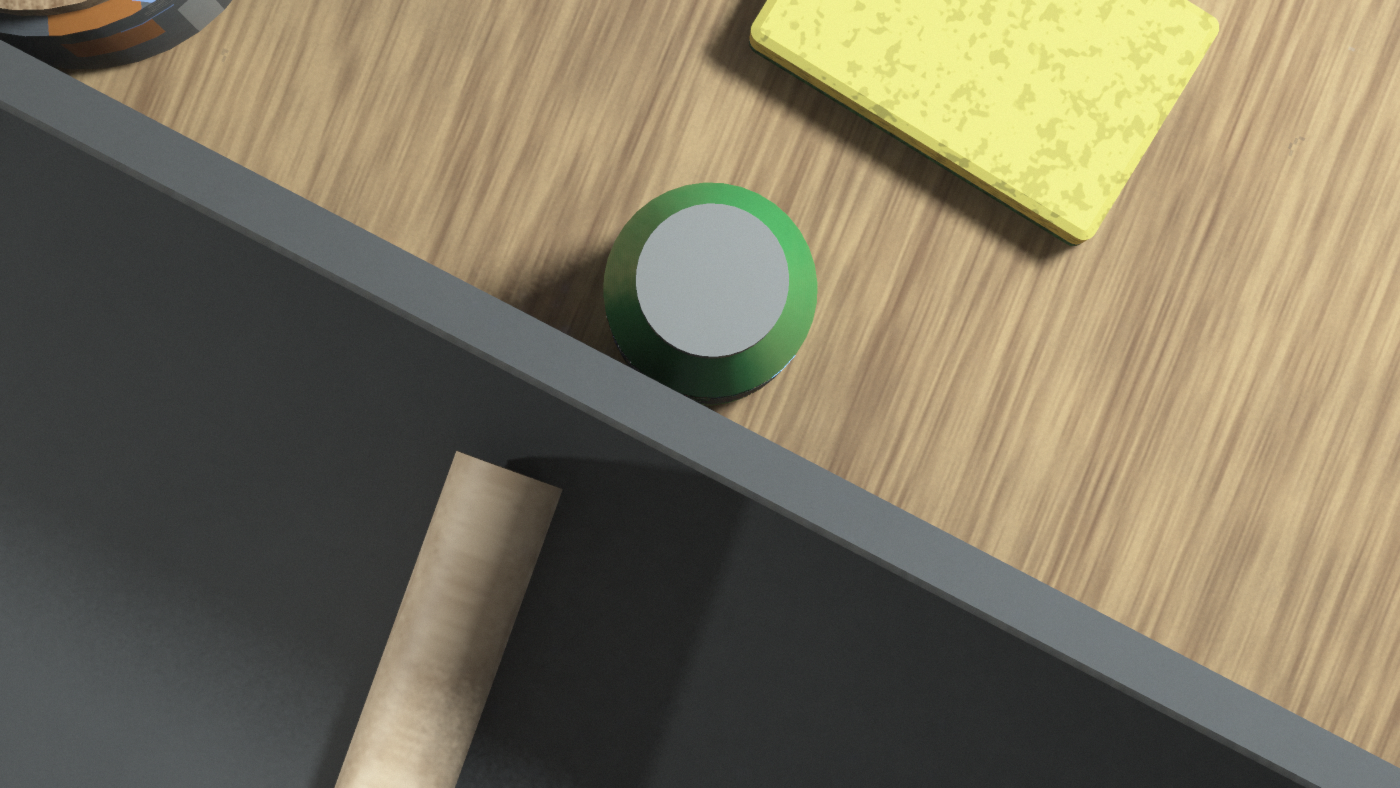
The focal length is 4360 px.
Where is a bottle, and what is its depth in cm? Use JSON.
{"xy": [710, 291], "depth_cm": 85.3}
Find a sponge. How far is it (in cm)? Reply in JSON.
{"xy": [1003, 87], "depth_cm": 95.7}
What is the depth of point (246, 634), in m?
0.977
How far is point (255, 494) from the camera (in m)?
0.978
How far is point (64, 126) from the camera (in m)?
0.812
